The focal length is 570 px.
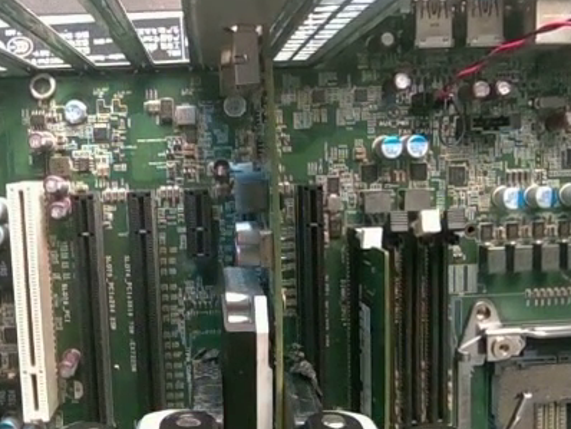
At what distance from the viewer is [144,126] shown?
0.202 meters

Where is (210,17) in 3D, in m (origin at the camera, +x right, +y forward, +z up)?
(-0.017, 0.125, 0.044)

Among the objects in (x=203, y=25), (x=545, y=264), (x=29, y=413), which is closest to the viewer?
(x=203, y=25)

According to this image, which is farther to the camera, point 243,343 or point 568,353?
point 568,353

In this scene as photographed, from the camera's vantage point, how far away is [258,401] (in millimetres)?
138

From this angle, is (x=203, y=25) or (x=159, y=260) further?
(x=159, y=260)

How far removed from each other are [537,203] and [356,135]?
7.1 centimetres

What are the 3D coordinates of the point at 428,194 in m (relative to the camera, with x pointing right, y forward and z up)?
(0.052, 0.216, 0.008)

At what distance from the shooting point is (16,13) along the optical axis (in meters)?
0.116

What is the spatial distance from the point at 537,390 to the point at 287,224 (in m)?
0.119

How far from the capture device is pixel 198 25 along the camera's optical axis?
13.1cm

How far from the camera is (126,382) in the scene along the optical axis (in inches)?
8.30

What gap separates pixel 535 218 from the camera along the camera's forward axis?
0.744ft

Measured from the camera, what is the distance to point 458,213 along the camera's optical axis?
205mm

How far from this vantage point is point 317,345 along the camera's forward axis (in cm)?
21.6

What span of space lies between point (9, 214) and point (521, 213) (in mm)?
189

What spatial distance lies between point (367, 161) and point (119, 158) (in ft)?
0.302

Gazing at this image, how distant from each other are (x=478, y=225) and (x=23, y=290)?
0.170m

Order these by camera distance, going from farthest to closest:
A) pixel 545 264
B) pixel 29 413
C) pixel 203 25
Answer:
pixel 545 264
pixel 29 413
pixel 203 25

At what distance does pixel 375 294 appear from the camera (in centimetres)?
19.8

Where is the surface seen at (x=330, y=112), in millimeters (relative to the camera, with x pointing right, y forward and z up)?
(16, 212, 38)

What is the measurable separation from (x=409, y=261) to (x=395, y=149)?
4.2 cm
